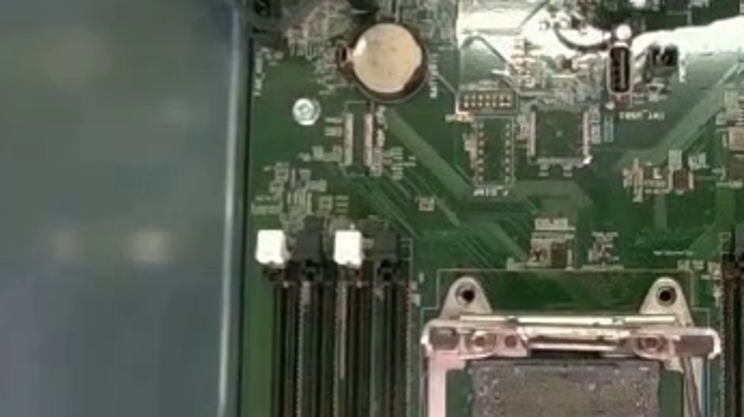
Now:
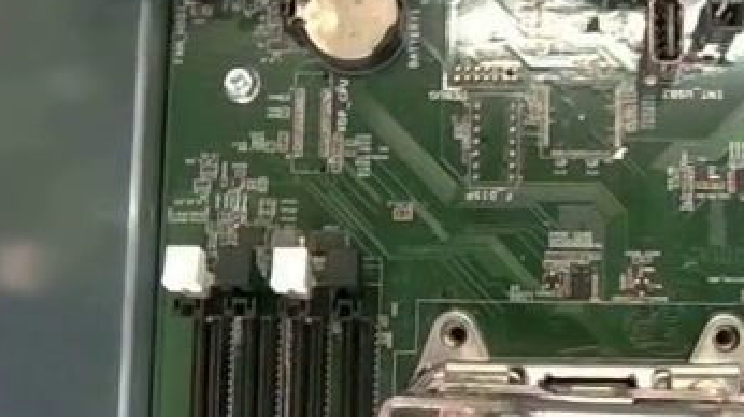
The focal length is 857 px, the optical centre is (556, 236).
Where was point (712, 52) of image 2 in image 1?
[657, 84]
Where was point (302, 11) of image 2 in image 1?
[351, 57]
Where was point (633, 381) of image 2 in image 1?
[598, 328]
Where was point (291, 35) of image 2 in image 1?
[342, 74]
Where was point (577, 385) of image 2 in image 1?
[558, 332]
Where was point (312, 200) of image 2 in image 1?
[360, 197]
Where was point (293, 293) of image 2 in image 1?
[350, 264]
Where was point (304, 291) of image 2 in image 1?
[358, 263]
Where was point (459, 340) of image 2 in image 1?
[469, 299]
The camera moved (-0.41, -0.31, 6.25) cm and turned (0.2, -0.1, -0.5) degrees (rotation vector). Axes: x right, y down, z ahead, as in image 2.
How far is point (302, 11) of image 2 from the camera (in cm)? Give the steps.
Same point in image 1: (351, 57)
Lens distortion: small
With the camera's turn undone = (351, 57) rotated by (-0.2, 0.1, 0.5) degrees = (354, 58)
Shift in x = 354 − 302 = 52 px
Pixels from centre = 354 − 556 = -202 px
Depth = (focal length × move right − pixels from centre × move ahead) ÷ shift = (857 × (-0.41) − (-202) × 6.25) ÷ 52 = (-351.37 − (-1262.5)) ÷ 52 = 911.13 ÷ 52 = 17.5 cm
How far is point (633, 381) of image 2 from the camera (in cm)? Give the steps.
Same point in image 1: (598, 328)
Lens distortion: small
With the camera's turn undone = (598, 328) rotated by (-0.2, 0.1, 0.5) degrees = (599, 331)
Shift in y = 331 − 381 = -50 px
Pixels from centre = 331 − 236 = 95 px
Depth = (focal length × move down − pixels from centre × move ahead) ÷ shift = (857 × (-0.31) − 95 × 6.25) ÷ (-50) = (-265.67 − 593.75) ÷ (-50) = -859.42 ÷ (-50) = 17.2 cm
